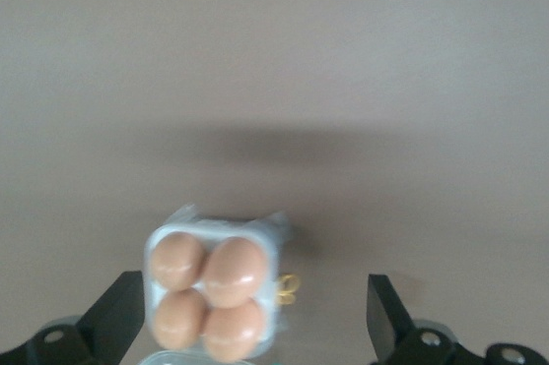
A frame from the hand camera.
For alignment with the orange-brown egg seen at (177, 256), the direction of travel is left.
Measured along the approach axis, the fingertips are short of the orange-brown egg seen at (177, 256) by 11.5 centimeters.
